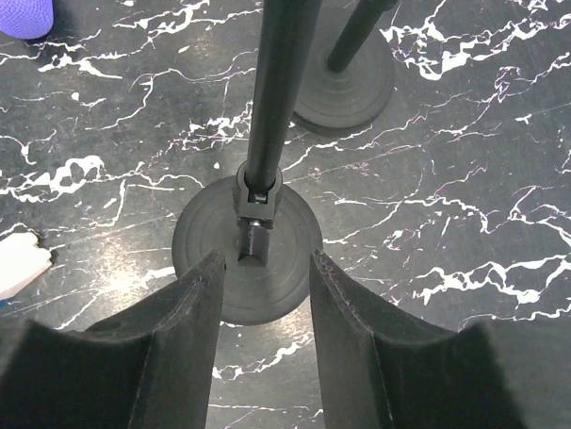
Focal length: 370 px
Question: How much left-right adjustment before the fingers are lined up with the microphone at x=17, y=5?
Answer: Left by 178 millimeters

Question: How far left or right of the fingertips is the stand at x=260, y=255?
Answer: Left by 2 millimeters

Question: If the hand keeps moving straight where it points, how far until the fingertips are level with the microphone at x=17, y=5?
Answer: Roughly 196 millimeters

